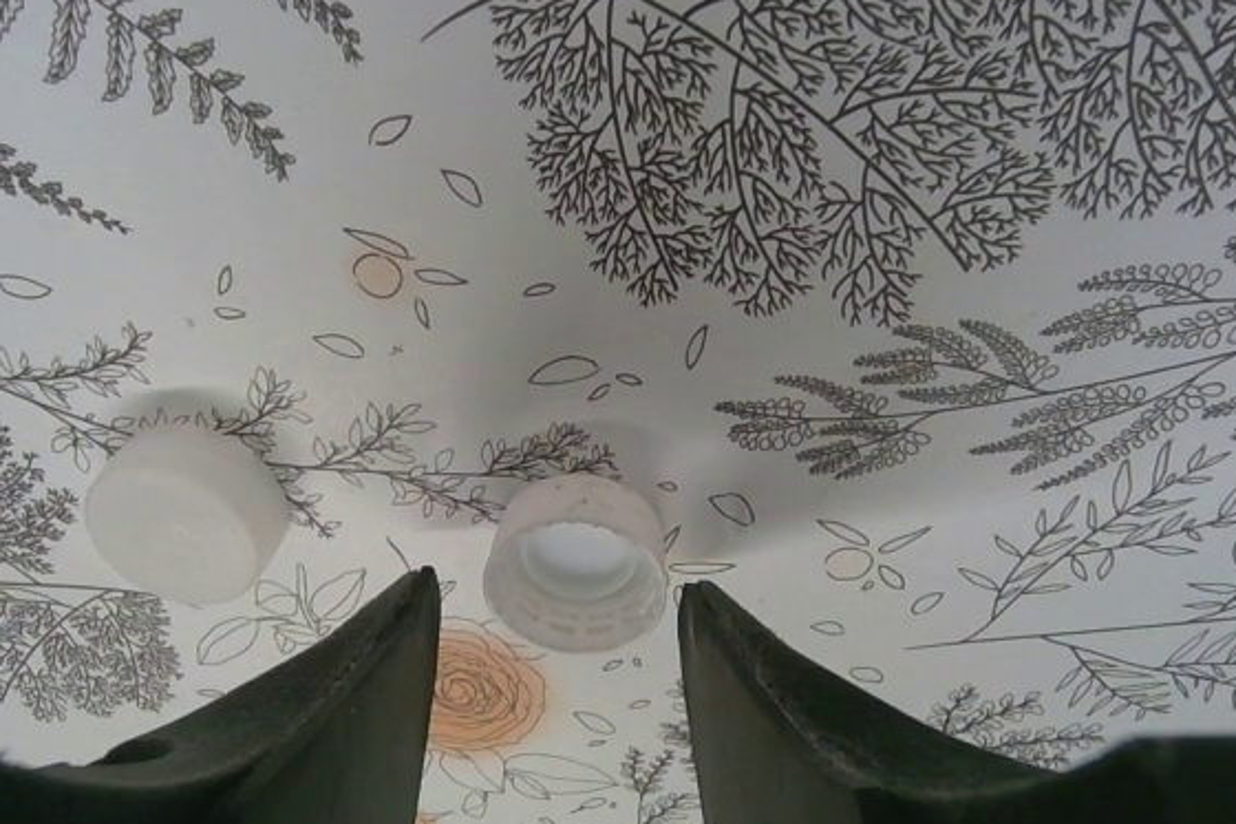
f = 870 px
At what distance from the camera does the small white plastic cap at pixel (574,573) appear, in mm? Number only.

155

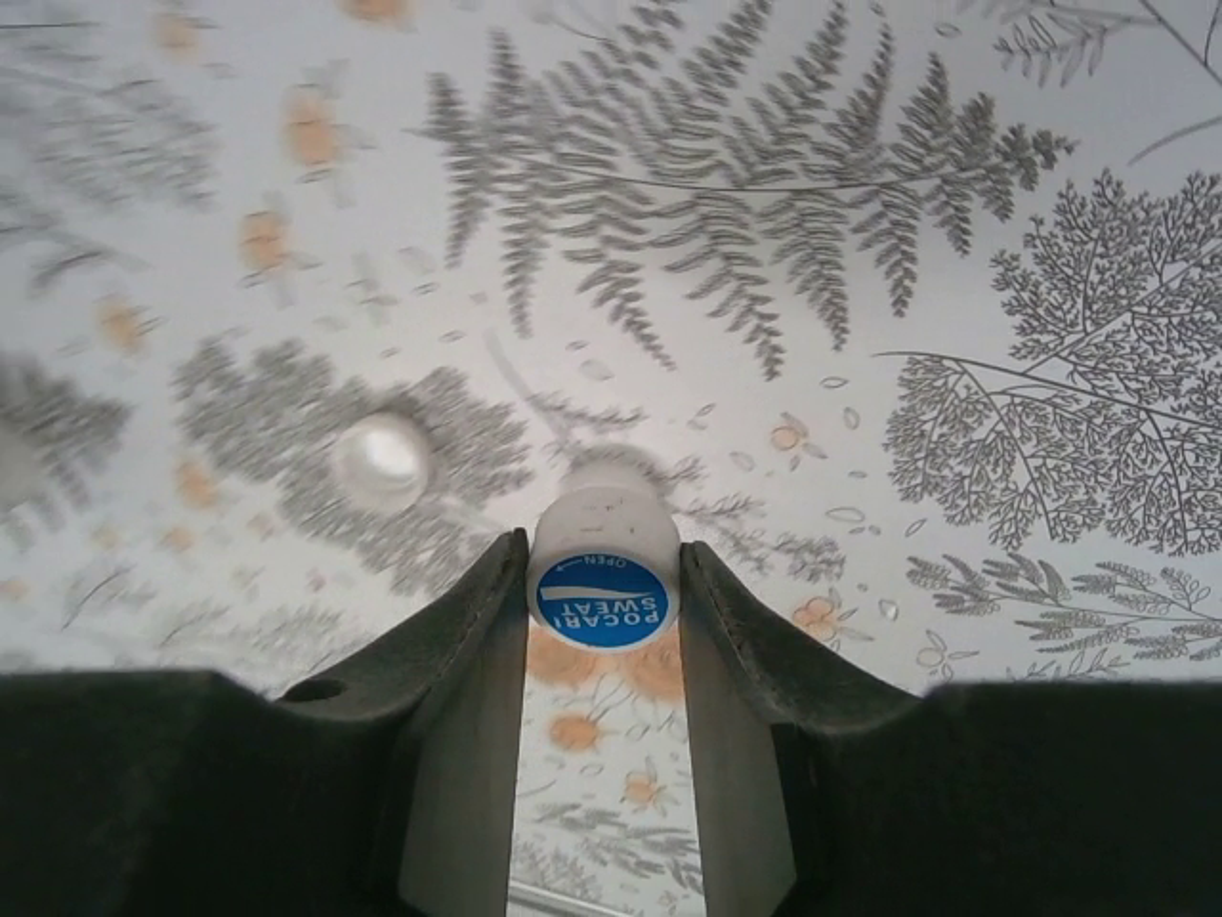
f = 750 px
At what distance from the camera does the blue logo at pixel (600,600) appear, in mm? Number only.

135

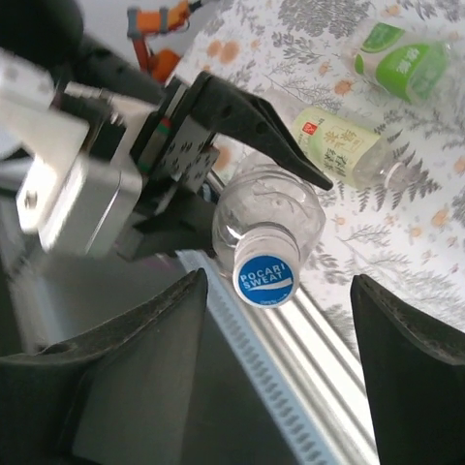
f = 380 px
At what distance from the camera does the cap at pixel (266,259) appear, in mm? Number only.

161

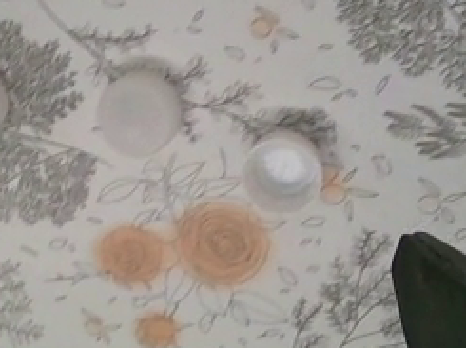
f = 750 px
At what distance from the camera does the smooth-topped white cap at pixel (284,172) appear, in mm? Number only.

284

